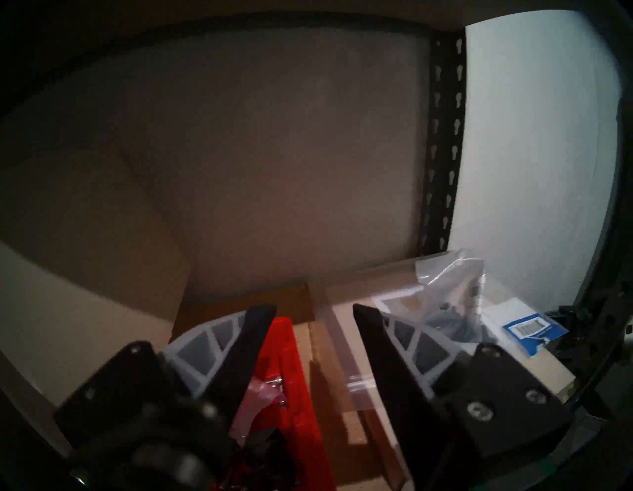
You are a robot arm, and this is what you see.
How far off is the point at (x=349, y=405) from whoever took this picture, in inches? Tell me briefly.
In camera coordinates, the point at (x=349, y=405) has a depth of 6.9 inches.
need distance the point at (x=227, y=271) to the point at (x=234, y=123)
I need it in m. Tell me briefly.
The point at (x=227, y=271) and the point at (x=234, y=123) are 0.213 metres apart.
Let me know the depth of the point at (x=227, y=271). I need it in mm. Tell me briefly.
The point at (x=227, y=271) is at a depth of 371 millimetres.
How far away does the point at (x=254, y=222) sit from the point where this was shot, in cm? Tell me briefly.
The point at (x=254, y=222) lies at roughly 34.9 centimetres from the camera.
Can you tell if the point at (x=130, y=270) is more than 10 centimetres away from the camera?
Yes
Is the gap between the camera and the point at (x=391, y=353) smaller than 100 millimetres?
Yes
